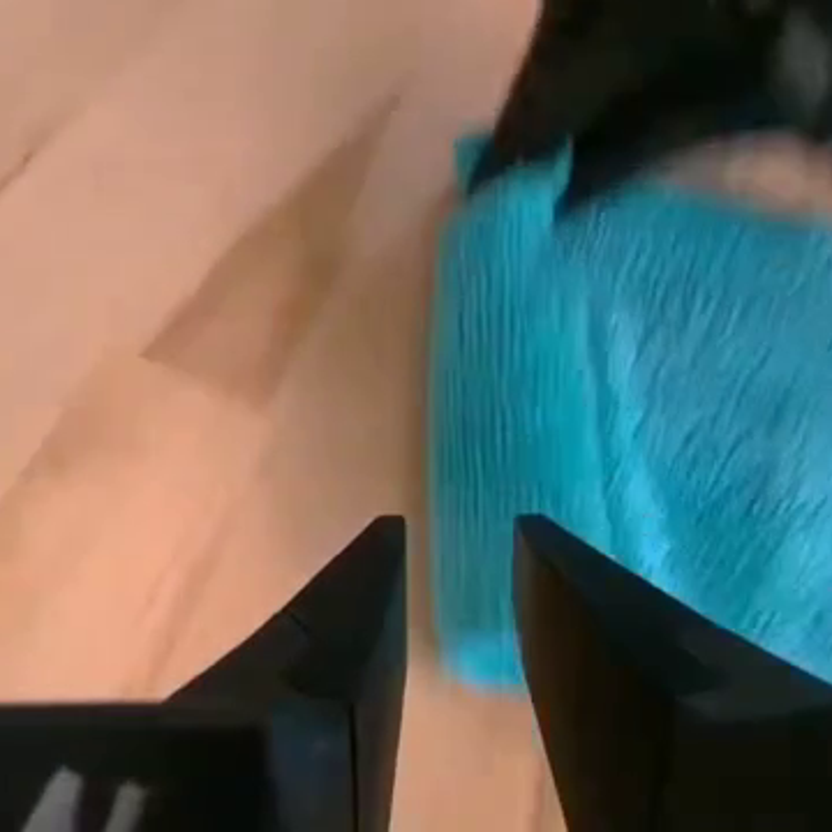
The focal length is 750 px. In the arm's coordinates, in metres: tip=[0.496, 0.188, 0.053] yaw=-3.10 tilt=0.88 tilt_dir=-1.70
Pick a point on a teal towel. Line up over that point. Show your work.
Teal towel: pixel (816, 470)
Spot straight below the gripper: (391, 630)
Offset right in the picture ≈ 0.111 m
Offset up in the picture ≈ 0.045 m
Picture right, in the arm's axes = (cos(yaw), sin(yaw)) = (cos(-3.10), sin(-3.10)) = (-0.999, -0.042)
Picture up, in the arm's axes = (-sin(yaw), cos(yaw)) = (0.042, -0.999)
Move = offset right × picture right + offset up × picture up = 0.111 × (-0.999, -0.042) + 0.045 × (0.042, -0.999) = (-0.109, -0.050) m
New position = tip + move = (0.496, 0.188) + (-0.109, -0.050) = (0.387, 0.138) m
Distance to move = √((-0.109)² + (-0.050)²) = 0.120 m
Lined up before moving (within 0.02 m)? 0.120 ≥ 0.02, so no
